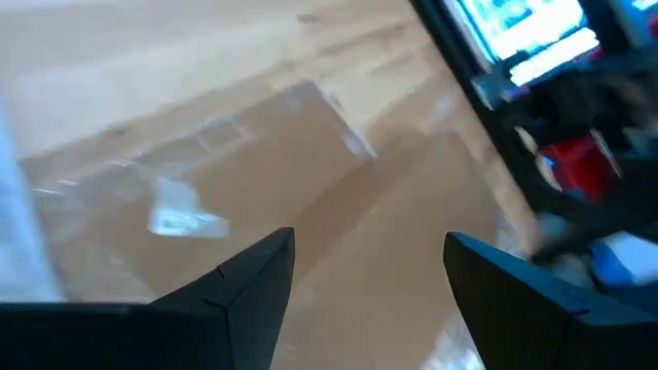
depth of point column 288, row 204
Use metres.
0.272

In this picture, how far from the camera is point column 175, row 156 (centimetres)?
23.2

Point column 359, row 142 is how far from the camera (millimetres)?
354

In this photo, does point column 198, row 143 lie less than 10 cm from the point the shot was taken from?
no

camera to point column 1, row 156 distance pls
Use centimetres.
17.2

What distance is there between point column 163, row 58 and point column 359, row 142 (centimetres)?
19.4

